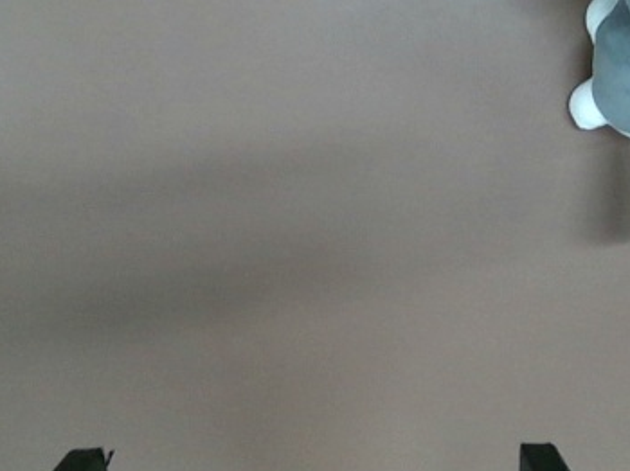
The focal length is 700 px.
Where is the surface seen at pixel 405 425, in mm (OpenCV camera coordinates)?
(87, 180, 665)

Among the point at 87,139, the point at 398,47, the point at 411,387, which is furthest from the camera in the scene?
the point at 411,387

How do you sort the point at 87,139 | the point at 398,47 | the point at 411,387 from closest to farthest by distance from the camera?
the point at 398,47, the point at 87,139, the point at 411,387

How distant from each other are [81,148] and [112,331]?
0.17m

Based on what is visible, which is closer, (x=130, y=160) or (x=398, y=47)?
(x=398, y=47)

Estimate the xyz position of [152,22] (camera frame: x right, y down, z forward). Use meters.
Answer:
(-0.134, -0.176, 0.575)

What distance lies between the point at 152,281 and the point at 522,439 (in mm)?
378

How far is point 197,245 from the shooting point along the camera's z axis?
628 millimetres

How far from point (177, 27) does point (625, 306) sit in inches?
18.19

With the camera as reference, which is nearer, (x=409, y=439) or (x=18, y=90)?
(x=18, y=90)

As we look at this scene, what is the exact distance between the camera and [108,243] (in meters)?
0.63

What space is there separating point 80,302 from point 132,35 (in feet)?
0.81

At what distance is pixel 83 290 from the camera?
25.48 inches

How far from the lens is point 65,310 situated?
654 millimetres

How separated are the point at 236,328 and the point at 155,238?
11.0 cm

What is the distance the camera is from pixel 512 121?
577mm

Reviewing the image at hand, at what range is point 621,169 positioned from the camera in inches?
22.92

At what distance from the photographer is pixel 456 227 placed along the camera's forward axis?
1.992ft

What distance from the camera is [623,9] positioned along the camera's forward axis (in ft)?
1.60

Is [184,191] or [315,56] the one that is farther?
[184,191]

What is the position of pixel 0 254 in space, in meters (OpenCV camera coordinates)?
(-0.281, 0.016, 0.643)

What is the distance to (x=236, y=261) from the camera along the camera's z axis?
0.63 metres

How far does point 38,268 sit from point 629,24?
533 millimetres
